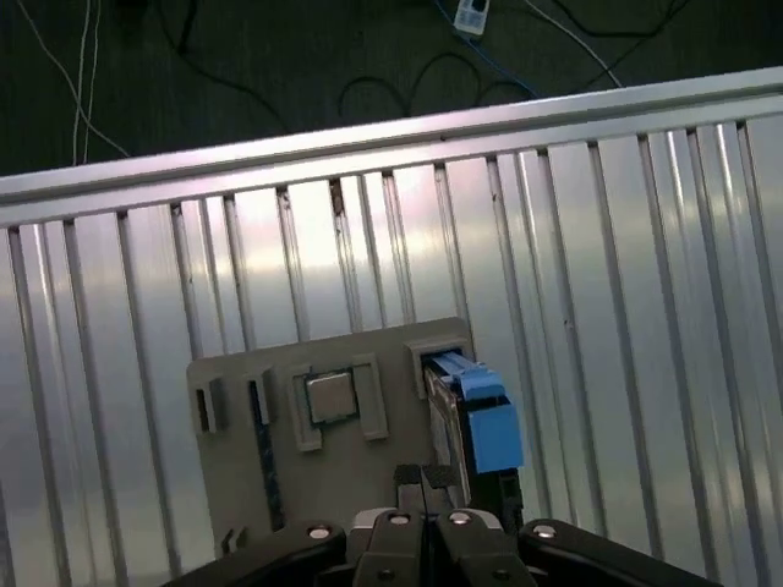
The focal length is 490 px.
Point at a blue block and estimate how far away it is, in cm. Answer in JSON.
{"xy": [496, 437], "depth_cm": 20.3}
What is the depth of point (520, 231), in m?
0.37
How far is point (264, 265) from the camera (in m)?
0.36
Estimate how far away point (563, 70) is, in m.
1.22
